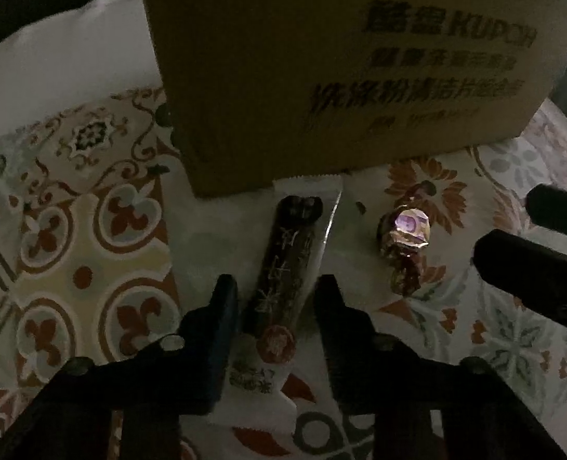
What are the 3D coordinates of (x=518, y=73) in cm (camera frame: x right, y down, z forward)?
(12.7, -8.0, 12.1)

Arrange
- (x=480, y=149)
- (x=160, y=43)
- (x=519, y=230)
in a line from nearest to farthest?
1. (x=160, y=43)
2. (x=519, y=230)
3. (x=480, y=149)

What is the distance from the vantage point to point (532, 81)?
130 mm

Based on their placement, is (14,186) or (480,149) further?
(480,149)

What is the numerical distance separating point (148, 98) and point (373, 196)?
160 mm

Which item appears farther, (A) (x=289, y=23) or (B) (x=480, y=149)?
(B) (x=480, y=149)

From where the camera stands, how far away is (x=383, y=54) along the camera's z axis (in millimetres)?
98

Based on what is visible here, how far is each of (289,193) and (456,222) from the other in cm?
9.1

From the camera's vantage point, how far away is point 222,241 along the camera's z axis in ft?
0.47

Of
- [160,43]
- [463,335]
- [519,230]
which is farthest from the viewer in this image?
[519,230]

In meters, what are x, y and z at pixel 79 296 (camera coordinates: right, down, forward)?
(-0.093, 0.032, 0.123)

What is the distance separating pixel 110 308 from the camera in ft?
0.40

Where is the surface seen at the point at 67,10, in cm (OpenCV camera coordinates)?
(-34.1, -33.7, 32.5)

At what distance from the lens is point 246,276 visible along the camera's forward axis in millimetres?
134

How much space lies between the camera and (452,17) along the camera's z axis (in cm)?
8.7

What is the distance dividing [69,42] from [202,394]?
376 mm

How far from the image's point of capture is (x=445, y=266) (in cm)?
13.9

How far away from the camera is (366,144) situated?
0.475ft

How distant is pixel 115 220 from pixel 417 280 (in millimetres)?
142

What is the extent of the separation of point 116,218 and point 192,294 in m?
0.06

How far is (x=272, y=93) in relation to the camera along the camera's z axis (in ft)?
0.34

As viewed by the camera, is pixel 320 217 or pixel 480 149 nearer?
pixel 320 217

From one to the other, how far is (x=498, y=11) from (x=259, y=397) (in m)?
0.17
